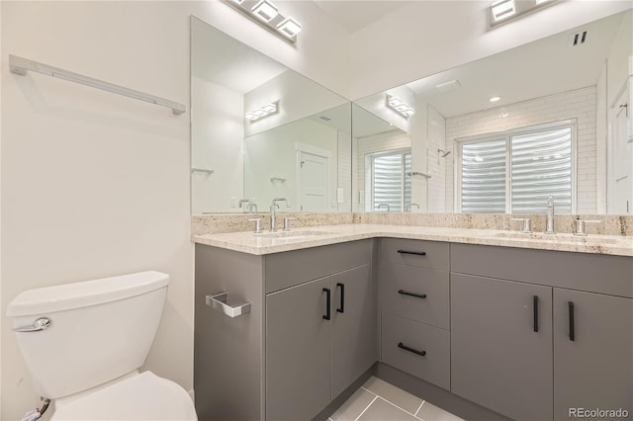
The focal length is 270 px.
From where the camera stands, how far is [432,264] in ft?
4.79

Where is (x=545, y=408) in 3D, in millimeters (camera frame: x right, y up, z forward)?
(972, -842, 1146)

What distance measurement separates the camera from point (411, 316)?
153cm

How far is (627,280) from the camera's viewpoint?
100cm

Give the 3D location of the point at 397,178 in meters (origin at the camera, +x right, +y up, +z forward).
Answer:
(0.69, 0.27, 2.30)

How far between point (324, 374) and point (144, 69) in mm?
1657

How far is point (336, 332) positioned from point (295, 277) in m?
0.43

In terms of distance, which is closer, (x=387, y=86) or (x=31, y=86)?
(x=31, y=86)

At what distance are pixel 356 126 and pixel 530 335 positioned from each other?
6.43 feet

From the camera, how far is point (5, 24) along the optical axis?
36.4 inches

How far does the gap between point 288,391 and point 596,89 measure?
2198mm

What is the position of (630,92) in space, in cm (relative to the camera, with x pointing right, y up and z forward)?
(159, 60, 137)

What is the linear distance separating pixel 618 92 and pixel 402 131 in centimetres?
121

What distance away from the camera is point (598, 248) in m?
1.03

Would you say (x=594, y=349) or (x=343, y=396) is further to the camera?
(x=343, y=396)

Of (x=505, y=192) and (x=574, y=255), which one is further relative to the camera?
(x=505, y=192)

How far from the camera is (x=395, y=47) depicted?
2219 mm

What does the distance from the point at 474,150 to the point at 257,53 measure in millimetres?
1604

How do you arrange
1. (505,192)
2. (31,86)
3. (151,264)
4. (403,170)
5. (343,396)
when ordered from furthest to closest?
(403,170)
(505,192)
(343,396)
(151,264)
(31,86)

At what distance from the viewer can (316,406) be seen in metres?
1.25

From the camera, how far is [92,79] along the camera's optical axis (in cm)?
104

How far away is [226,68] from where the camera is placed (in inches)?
61.8

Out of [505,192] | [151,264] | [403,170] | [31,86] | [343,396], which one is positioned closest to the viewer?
[31,86]
